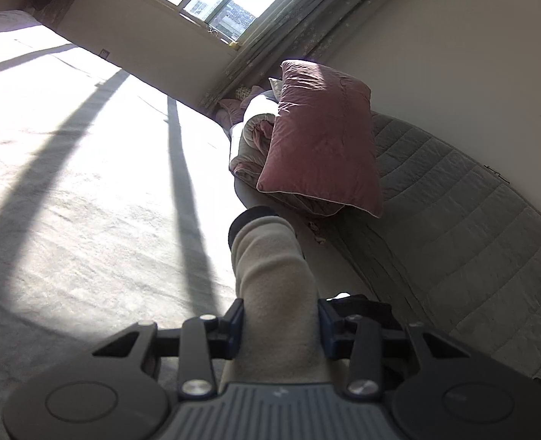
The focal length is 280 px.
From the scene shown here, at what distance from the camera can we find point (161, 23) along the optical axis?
1828 mm

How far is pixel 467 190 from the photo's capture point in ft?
2.837

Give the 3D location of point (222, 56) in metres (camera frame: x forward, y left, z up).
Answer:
(2.151, 0.424, 1.421)

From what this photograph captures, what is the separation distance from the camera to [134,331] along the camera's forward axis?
0.085 m

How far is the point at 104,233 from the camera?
1.168 feet

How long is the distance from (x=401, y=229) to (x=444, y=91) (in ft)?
2.980

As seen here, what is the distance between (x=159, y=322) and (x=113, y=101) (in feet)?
2.546

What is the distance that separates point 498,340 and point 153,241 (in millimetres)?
851

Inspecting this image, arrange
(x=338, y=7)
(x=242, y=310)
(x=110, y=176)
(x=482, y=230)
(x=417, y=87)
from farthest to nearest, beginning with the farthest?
(x=338, y=7) > (x=417, y=87) > (x=482, y=230) > (x=110, y=176) > (x=242, y=310)

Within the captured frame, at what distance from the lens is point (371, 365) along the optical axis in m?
0.068

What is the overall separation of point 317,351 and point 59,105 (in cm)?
74.1

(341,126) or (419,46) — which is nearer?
(341,126)

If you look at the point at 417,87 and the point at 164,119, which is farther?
the point at 417,87

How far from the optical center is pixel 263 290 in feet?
0.437

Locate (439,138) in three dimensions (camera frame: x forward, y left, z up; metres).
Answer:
(1.134, -0.793, 0.396)

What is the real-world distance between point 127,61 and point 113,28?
35.2 centimetres

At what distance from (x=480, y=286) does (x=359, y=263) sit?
449 mm

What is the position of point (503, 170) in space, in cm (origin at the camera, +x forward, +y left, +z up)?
(83.0, -91.4, 21.2)

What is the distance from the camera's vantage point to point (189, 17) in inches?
76.02

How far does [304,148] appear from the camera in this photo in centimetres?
85.2

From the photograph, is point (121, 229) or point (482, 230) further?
point (482, 230)

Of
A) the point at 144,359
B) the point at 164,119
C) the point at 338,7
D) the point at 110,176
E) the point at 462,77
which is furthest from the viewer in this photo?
the point at 338,7

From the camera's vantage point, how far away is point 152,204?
499 millimetres
